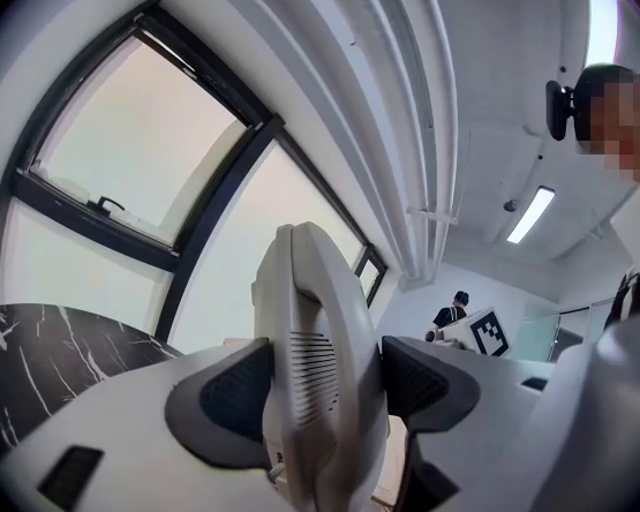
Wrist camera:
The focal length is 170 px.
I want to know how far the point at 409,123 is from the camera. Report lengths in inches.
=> 26.6 inches
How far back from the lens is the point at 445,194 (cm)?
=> 98.0 centimeters
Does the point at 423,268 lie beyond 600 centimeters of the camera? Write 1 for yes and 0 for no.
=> 0
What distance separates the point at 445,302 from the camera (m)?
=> 2.828 meters
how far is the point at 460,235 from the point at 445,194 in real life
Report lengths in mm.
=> 3071 millimeters
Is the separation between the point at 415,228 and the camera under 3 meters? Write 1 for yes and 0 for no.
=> 1
